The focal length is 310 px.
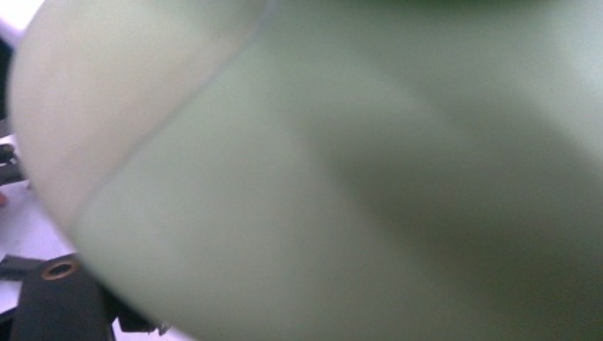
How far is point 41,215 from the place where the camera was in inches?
12.04

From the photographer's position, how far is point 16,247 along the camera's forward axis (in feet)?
0.94

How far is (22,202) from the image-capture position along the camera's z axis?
312 millimetres

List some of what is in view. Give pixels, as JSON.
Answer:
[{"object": "green bottle", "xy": [342, 185]}]

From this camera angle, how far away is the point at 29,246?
0.29 meters
